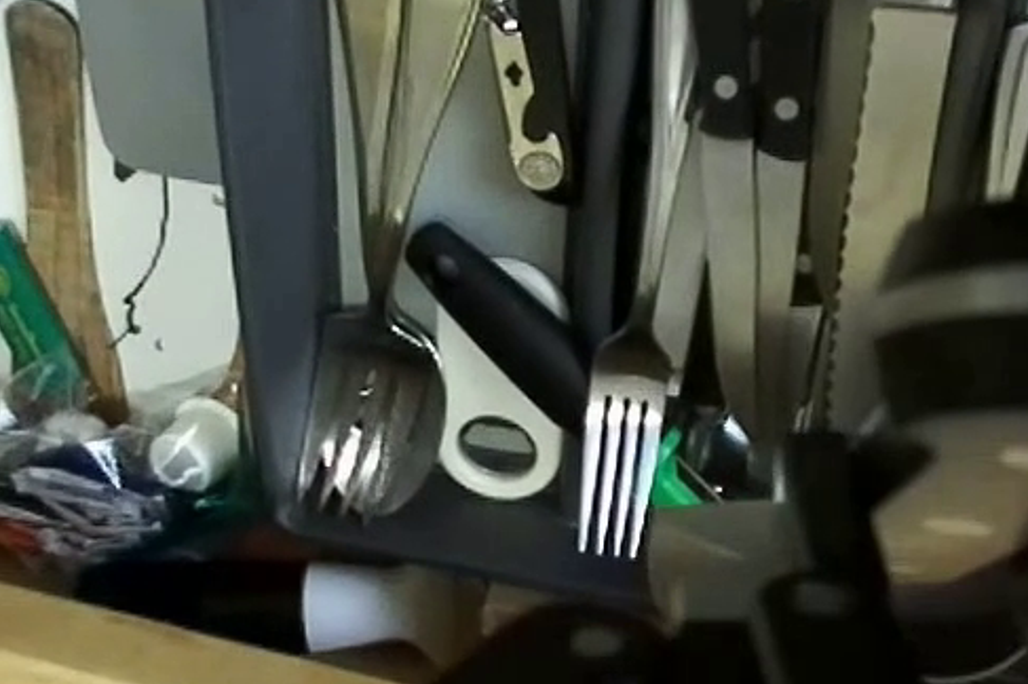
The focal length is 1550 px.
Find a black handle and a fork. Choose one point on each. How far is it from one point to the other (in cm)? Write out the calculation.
Black handle: at (520, 334), depth ~ 52.8 cm
Fork: at (632, 372), depth ~ 51.4 cm
Difference across the image ~ 4.0 cm
Depth difference = 52.8 - 51.4 = 1.4 cm
Total distance = sqrt(difference across the image**2 + depth difference**2) = sqrt(4.0**2 + 1.4**2) = 4.2 cm
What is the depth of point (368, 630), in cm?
62.1
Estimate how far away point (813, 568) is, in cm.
13.4
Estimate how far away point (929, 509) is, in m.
0.150
